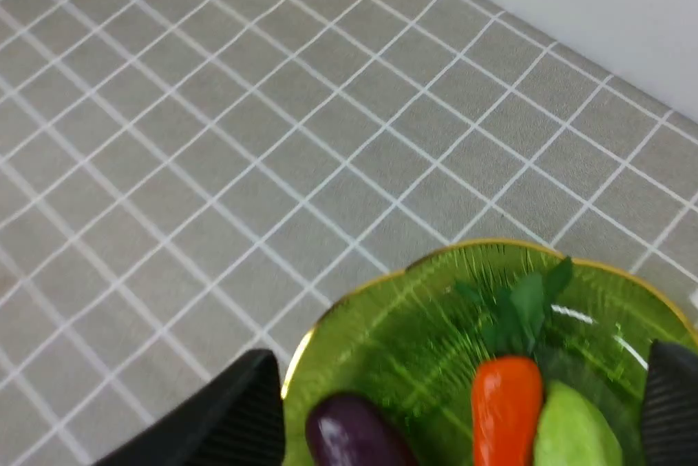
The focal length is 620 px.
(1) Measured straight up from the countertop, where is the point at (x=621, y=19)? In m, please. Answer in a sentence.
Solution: Its height is 0.053 metres.
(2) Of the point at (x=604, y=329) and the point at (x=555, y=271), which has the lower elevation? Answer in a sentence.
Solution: The point at (x=604, y=329) is lower.
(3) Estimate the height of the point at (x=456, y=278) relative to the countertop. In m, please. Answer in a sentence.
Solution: It's 0.024 metres up.
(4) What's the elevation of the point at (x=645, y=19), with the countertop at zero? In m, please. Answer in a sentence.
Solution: Its height is 0.064 metres.
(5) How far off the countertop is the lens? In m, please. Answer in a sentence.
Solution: The camera is at 0.366 metres.
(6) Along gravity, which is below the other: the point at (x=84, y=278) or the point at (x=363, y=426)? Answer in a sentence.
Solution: The point at (x=84, y=278) is lower.
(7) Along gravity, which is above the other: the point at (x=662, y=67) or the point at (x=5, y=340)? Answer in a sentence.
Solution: It's the point at (x=662, y=67).
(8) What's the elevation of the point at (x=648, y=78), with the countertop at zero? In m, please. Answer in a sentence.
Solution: It's 0.017 metres up.
